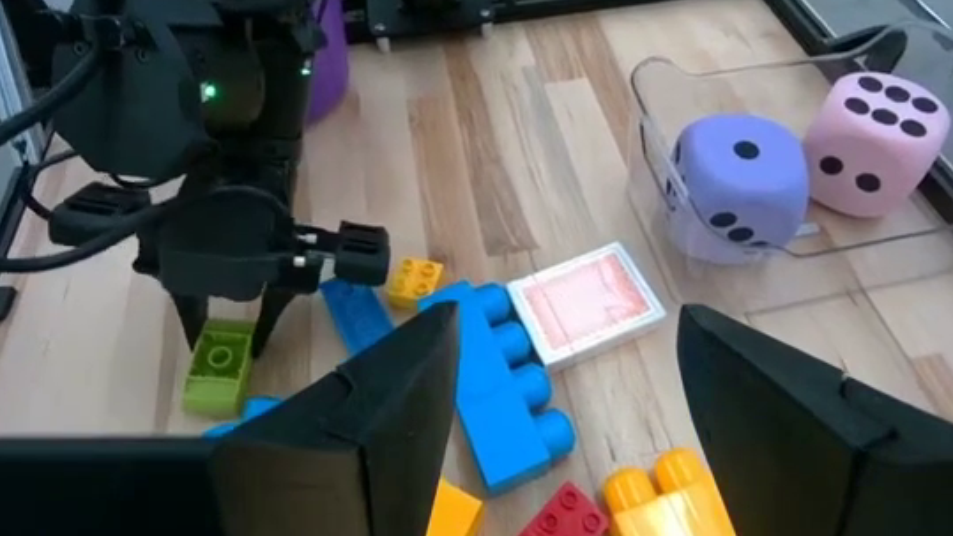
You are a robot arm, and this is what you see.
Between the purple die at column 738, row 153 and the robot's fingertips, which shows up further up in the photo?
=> the purple die at column 738, row 153
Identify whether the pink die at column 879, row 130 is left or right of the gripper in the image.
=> right
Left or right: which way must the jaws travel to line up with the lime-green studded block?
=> left
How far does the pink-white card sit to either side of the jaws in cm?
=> right: 3.4
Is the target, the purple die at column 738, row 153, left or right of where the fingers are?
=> right
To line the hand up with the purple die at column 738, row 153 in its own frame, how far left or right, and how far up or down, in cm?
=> right: 13.6; down: 3.3
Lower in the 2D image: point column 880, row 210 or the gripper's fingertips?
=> the gripper's fingertips
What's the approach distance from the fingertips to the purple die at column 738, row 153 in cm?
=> 28.0
